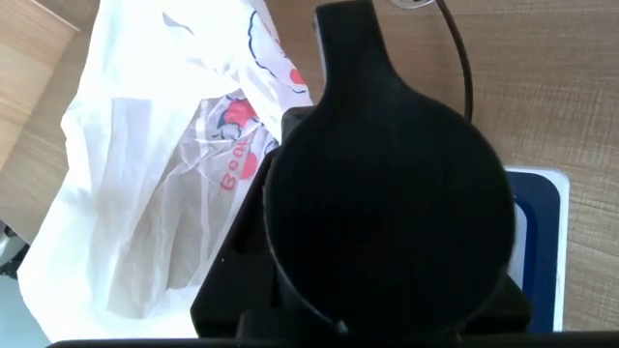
What is the depth value of the spot at pixel (509, 114)? (in millimetres) Number only.
204

How far into the scene is the spot at pixel (103, 124), counting from the camera? (in millimetres) Number only.
297

Compute the depth of the spot at pixel (542, 113) in camera coordinates. (in millimetres) Number only.
196

which is deeper the spot at pixel (238, 189) or the spot at pixel (543, 164)
spot at pixel (238, 189)

I'd like the distance from the camera to the spot at pixel (207, 252). (in millimetres) Number only.
285

